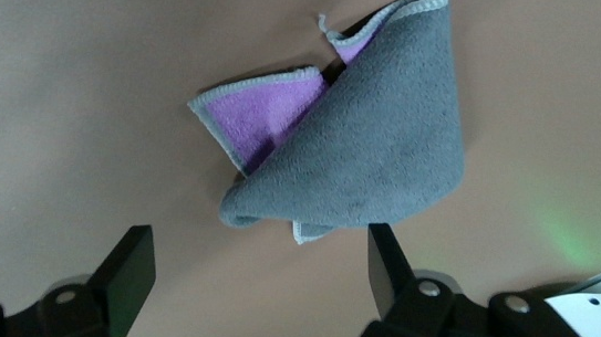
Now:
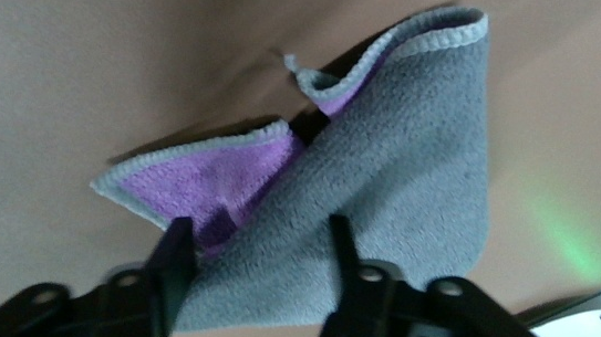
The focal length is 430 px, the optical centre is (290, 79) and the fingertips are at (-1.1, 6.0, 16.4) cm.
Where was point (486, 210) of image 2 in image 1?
[460, 145]
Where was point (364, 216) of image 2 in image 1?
[372, 140]
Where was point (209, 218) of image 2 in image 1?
[259, 146]
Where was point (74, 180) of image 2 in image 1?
[177, 102]
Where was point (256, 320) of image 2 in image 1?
[291, 211]
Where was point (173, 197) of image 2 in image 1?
[237, 124]
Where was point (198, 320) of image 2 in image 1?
[252, 205]
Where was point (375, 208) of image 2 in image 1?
[380, 134]
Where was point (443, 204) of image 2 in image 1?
[428, 136]
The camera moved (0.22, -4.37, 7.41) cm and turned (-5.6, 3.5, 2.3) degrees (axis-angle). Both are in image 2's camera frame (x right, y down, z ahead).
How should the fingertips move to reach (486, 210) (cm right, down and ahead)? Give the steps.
In image 1: (460, 145)
Lens distortion: small
Without the rotation = (460, 145) rotated by (5.6, -3.5, -2.3) degrees = (430, 95)
Parallax in y = 95 − 210 = -115 px
Pixels from centre = 95 − 79 = 16 px
Depth = (focal length × move down − pixels from centre × move ahead) / parallax = (430 × (-4.37) − 16 × 7.41) / (-115) = (-1879.1 − 118.56) / (-115) = -1997.66 / (-115) = 17.4 cm
Right of the camera = (x − centre x) × depth / focal length = (486 − 290) × 17.4 / 430 = 7.9 cm
Down from the camera = (y − centre y) × depth / focal length = (210 − 79) × 17.4 / 430 = 5.3 cm
From the fingertips = (right, down, depth) − fingertips = (7.9, 5.3, 17.4) − (-1.1, 6.0, 16.4) = (9.0, -0.7, 1.0) cm
Between the fingers? no
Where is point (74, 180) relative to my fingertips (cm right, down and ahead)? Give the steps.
In image 1: (177, 102)
Lens distortion: small
Without the rotation = (177, 102) rotated by (5.6, -3.5, -2.3) degrees = (149, 65)
Parallax in y = 65 − 180 = -115 px
Pixels from centre = 65 − 79 = -14 px
Depth = (focal length × move down − pixels from centre × move ahead) / parallax = (430 × (-4.37) − (-14) × 7.41) / (-115) = (-1879.1 − (-103.74)) / (-115) = -1775.36 / (-115) = 15.4 cm
Right of the camera = (x − centre x) × depth / focal length = (74 − 290) × 15.4 / 430 = -7.7 cm
Down from the camera = (y − centre y) × depth / focal length = (180 − 79) × 15.4 / 430 = 3.6 cm
From the fingertips = (right, down, depth) − fingertips = (-7.7, 3.6, 15.4) − (-1.1, 6.0, 16.4) = (-6.6, -2.4, -1.0) cm
Between the fingers? no
